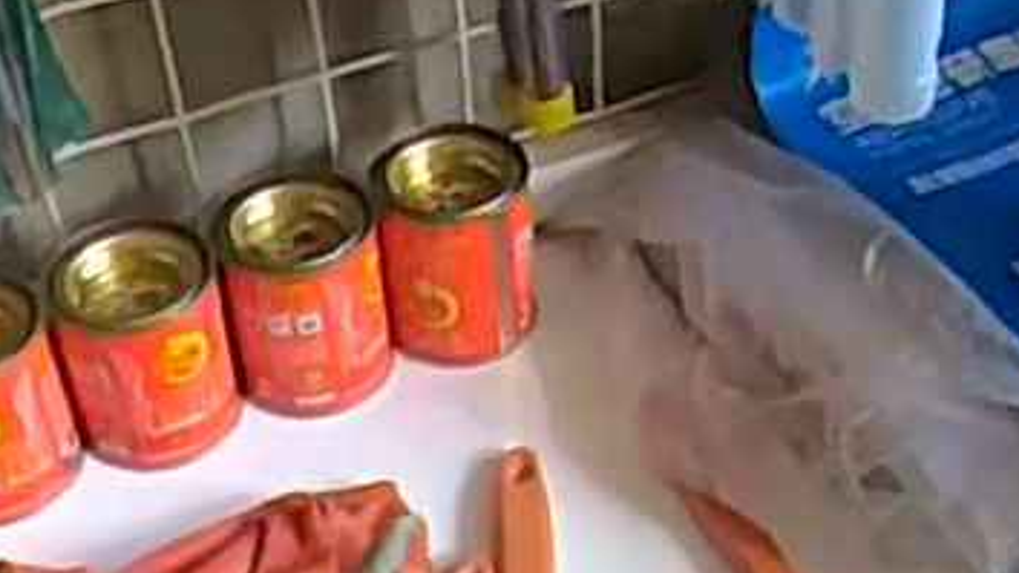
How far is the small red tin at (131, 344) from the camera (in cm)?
61.2
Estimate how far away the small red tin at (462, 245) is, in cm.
64.1
